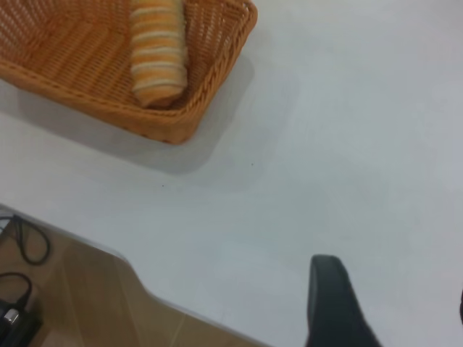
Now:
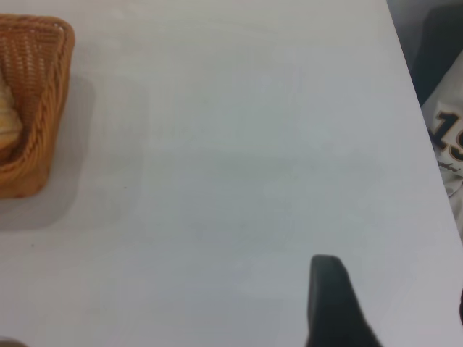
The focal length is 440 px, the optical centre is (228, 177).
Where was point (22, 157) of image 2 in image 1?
[185, 108]
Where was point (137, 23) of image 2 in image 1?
[310, 21]
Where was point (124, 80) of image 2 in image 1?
[282, 70]
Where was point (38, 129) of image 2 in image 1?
[204, 89]
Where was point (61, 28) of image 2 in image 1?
[247, 9]
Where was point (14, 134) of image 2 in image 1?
[179, 88]
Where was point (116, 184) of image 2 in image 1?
[246, 158]
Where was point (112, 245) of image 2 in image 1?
[227, 210]
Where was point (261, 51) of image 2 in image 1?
[423, 77]
